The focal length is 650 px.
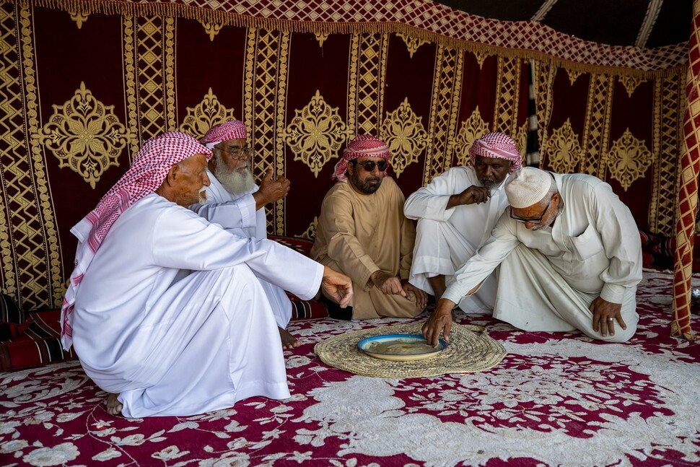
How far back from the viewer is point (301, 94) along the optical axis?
4766 mm

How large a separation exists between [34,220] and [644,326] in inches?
143

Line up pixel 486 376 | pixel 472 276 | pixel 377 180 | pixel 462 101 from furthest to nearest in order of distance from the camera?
pixel 462 101, pixel 377 180, pixel 472 276, pixel 486 376

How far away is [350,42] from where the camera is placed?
15.9 ft

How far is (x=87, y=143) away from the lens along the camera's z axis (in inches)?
161

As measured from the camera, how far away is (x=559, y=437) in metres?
2.05

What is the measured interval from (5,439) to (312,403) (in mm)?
1024

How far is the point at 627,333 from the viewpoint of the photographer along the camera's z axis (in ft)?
10.6

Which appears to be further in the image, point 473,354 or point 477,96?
point 477,96

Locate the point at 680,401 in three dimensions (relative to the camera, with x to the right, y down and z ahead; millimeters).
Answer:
(1215, 618, 2377)

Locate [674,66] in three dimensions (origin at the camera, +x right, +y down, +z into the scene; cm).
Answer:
(307, -158, 613)

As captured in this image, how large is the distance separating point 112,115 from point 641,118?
4881 millimetres

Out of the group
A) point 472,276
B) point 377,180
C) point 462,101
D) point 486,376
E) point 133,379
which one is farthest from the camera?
point 462,101

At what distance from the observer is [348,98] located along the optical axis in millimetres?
4922

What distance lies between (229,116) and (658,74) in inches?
166

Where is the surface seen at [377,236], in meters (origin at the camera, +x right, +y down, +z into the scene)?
(0.18, 0.02, 4.11)

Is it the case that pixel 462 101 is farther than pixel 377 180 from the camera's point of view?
Yes

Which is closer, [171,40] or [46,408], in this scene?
[46,408]

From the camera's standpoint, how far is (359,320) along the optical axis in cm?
393

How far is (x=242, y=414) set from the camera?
228 centimetres

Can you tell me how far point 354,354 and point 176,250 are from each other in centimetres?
111

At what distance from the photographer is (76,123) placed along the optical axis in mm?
4043

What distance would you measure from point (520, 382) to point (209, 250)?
1343 mm
